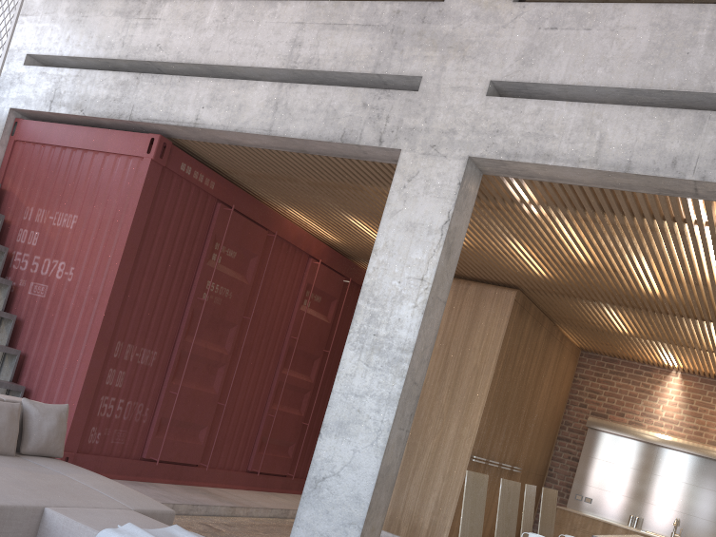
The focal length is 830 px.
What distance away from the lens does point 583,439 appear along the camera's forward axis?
12683mm

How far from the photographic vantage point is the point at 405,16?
6.51m

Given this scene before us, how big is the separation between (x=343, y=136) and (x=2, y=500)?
12.1ft

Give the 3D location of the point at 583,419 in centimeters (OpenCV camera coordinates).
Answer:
(348, 233, 1278)

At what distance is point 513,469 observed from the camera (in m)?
11.0

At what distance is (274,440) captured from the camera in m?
9.87

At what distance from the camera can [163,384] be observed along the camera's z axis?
316 inches

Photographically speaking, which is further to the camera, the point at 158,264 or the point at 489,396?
the point at 489,396

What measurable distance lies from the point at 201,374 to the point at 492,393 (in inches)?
133

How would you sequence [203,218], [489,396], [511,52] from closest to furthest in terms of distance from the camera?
1. [511,52]
2. [203,218]
3. [489,396]

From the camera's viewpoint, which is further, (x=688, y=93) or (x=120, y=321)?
(x=120, y=321)

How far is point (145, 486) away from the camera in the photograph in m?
7.69

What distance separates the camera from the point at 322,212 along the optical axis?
8.93 meters

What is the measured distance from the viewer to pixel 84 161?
308 inches

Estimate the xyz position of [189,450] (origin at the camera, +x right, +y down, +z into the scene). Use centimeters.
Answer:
(-175, 189, 846)

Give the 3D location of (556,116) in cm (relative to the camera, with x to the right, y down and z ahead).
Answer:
(132, -100, 575)

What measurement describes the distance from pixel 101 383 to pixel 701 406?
8.79 meters

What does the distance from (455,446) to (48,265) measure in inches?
189

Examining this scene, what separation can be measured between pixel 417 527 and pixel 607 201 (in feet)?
15.8

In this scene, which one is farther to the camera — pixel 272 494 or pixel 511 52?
pixel 272 494

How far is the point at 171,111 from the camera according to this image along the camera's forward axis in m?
7.32

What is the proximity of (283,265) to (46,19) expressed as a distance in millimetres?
3431

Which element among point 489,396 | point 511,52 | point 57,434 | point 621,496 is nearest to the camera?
point 57,434
